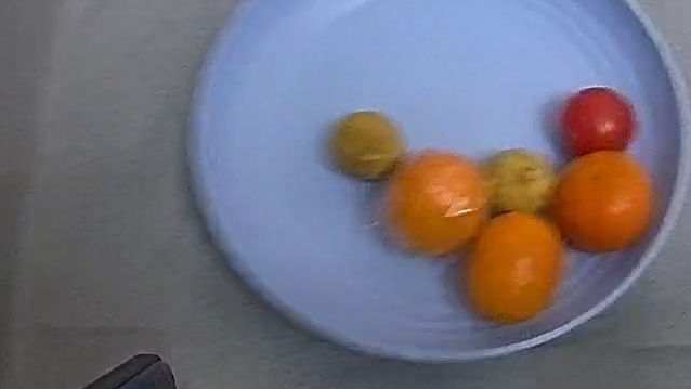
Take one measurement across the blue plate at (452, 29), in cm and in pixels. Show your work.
Physical size ~ 19.6 cm
Opposite edges: (190, 141), (689, 141)
Apparent size = 689 - 190 = 499 px
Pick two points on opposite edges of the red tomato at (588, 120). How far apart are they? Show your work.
Physical size ~ 3.0 cm
Opposite edges: (561, 125), (634, 114)
Apparent size = sqrt((634 - 561)**2 + (125 - 114)**2) = 74 px
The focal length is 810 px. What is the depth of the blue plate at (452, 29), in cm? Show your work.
Depth = focal length * physical size / apparent size = 810 * 19.6 / 499 = 31.8 cm
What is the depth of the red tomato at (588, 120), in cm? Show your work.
Depth = focal length * physical size / apparent size = 810 * 3.0 / 74 = 32.8 cm
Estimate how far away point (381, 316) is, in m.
0.295
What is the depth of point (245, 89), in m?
0.327
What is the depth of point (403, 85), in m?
0.338
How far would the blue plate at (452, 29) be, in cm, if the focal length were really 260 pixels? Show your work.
Depth = focal length * physical size / apparent size = 260 * 19.6 / 499 = 10.2 cm
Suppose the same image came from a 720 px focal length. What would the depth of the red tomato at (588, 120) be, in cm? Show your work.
Depth = focal length * physical size / apparent size = 720 * 3.0 / 74 = 29.2 cm
